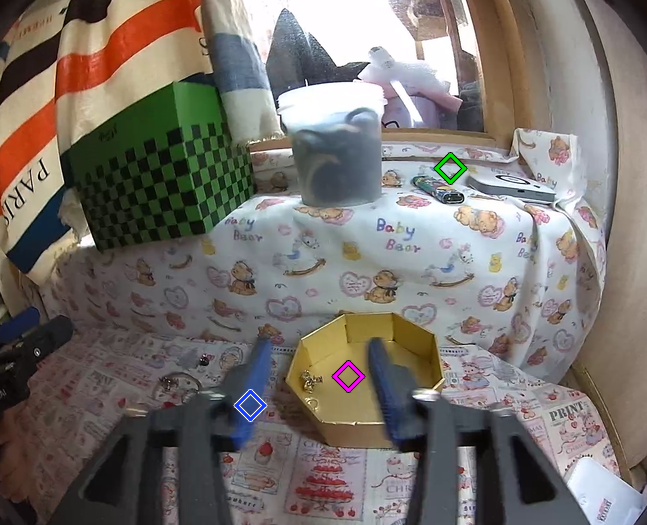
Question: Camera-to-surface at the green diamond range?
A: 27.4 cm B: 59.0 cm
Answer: A

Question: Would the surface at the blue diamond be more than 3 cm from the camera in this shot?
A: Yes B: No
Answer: A

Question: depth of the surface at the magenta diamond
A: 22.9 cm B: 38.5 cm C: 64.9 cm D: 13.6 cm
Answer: A

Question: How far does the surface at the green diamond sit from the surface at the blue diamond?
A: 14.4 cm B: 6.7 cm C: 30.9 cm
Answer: C

